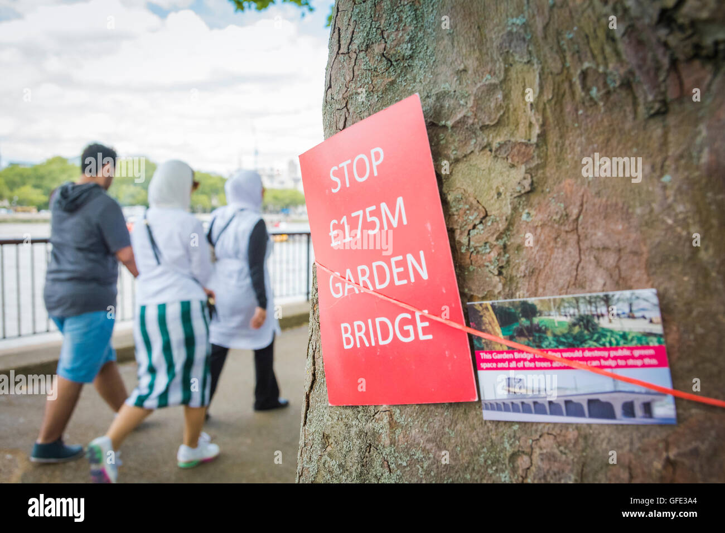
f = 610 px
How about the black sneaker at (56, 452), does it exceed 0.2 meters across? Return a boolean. False
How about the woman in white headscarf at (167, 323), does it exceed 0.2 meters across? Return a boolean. True
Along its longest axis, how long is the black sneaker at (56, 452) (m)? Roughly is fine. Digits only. 0.3
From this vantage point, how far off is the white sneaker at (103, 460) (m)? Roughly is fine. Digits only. 2.9
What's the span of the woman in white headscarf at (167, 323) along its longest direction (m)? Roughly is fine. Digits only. 1.7
